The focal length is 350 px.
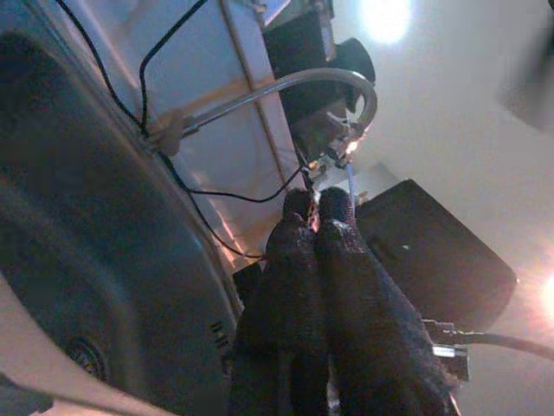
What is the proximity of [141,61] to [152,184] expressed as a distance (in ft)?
0.542

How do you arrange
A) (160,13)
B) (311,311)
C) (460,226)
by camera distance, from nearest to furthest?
(311,311), (160,13), (460,226)

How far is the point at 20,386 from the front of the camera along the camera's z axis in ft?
0.451

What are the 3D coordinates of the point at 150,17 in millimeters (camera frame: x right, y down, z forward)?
(-160, -241, 431)

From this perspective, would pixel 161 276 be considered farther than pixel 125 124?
Yes

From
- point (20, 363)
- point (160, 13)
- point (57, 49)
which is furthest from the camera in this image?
point (160, 13)

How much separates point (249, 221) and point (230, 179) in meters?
0.129

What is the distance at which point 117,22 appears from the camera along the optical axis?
0.424 m

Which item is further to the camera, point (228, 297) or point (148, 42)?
point (228, 297)

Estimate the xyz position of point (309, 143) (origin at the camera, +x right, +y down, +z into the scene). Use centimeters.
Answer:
(6.1, -13.1, 67.9)

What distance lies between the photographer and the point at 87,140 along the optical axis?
416mm

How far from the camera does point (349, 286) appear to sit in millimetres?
64

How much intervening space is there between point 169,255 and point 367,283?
1.785ft

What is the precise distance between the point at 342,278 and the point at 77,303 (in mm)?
521

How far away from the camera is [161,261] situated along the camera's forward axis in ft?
1.857

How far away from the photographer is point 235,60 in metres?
0.512

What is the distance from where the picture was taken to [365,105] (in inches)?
17.68

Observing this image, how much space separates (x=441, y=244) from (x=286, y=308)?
2.127 ft

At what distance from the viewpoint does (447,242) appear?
2.087 feet

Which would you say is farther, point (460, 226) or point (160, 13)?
point (460, 226)

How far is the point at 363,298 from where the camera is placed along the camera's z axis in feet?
0.203

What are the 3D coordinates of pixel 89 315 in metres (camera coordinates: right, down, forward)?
(-0.268, 0.149, 0.495)

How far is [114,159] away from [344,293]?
0.452m
